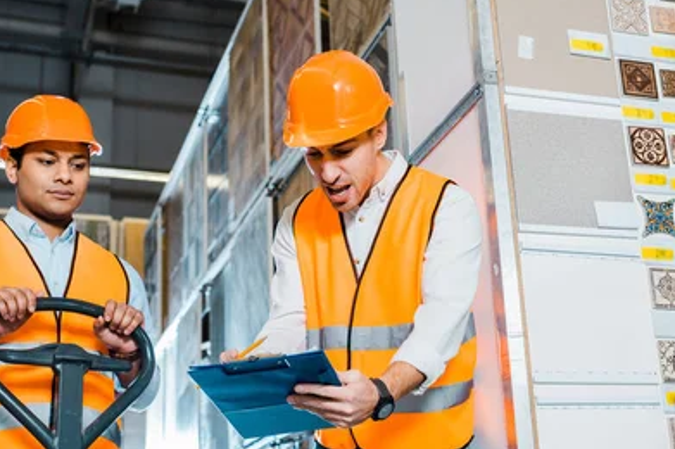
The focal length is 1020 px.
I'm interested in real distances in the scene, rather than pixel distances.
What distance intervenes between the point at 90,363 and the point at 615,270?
6.27 feet

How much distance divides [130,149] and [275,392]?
448 inches

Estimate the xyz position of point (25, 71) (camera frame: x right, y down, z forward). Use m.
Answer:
(-4.02, -1.96, 13.28)

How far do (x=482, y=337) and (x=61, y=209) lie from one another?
1.45m

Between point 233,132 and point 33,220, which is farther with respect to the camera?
point 233,132

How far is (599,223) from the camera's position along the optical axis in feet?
11.2

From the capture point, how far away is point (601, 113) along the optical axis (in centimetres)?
358

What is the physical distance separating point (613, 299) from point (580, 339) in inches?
7.9

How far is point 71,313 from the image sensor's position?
2.39 m

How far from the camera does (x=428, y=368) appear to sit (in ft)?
7.32

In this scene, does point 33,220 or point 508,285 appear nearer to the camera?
point 33,220

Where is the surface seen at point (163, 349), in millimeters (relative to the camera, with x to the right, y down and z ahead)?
(-1639, 1177, 9583)

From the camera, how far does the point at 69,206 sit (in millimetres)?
2576

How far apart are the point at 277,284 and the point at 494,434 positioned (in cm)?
95

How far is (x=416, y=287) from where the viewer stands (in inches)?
97.6

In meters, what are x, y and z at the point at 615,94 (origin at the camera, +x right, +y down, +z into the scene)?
(0.98, -0.46, 3.63)

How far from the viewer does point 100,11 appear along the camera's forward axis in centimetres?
1386

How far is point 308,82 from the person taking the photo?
2648mm

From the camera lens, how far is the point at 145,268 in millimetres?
11335

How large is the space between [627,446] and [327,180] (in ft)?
4.58

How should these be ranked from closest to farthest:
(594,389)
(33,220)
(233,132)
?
(33,220) → (594,389) → (233,132)

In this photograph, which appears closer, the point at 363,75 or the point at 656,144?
the point at 363,75

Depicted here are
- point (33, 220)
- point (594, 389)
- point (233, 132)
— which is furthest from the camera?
point (233, 132)
